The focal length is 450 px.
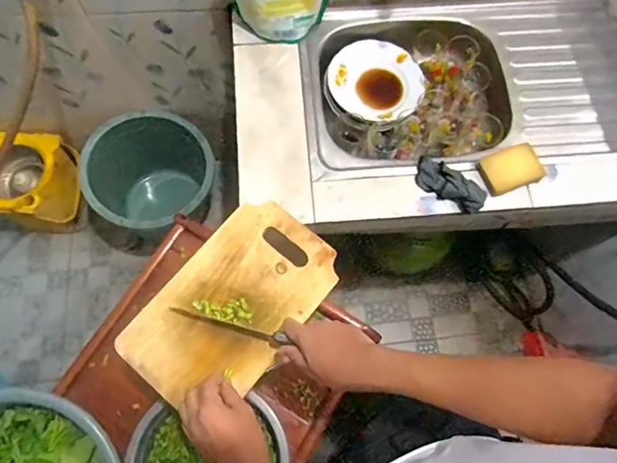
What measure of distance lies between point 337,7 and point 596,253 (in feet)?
2.538

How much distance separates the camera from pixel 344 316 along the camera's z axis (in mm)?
795

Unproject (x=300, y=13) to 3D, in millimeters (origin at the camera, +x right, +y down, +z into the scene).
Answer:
(-15, -421, 871)

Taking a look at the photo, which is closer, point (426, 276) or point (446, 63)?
point (446, 63)

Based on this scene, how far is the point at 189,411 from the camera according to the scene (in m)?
0.532

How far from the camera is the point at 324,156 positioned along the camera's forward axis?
0.865 meters

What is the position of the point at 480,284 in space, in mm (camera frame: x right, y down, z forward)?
(531, 162, 1392)

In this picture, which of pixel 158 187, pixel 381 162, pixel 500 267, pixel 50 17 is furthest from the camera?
pixel 158 187

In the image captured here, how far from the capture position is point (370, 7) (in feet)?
3.117

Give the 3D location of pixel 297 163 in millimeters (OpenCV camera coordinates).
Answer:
(-20, -125, 832)

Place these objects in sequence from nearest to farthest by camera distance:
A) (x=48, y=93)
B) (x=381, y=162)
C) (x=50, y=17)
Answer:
1. (x=381, y=162)
2. (x=50, y=17)
3. (x=48, y=93)

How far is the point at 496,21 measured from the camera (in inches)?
37.60

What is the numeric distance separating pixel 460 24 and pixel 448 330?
0.887 meters

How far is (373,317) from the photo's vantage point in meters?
1.435

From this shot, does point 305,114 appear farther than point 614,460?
Yes

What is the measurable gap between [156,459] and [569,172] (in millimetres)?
889

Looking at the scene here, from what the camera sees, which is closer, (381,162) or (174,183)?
(381,162)

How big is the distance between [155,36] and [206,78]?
17.5 centimetres

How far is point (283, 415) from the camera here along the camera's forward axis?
768 mm

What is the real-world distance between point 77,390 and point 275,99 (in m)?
0.621

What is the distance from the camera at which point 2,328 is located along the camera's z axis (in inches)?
54.14

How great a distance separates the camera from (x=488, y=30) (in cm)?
94.2

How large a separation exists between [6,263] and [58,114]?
1.839 ft
